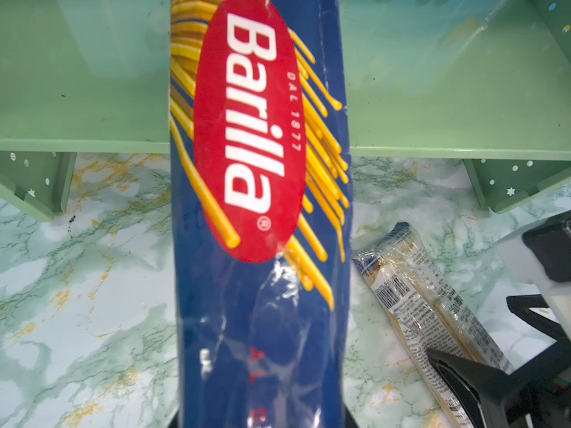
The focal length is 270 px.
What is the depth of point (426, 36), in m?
0.245
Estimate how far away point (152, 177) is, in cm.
30.2
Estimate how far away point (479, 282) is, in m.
0.311
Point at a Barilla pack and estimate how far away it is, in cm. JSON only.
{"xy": [257, 100], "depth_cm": 7.4}
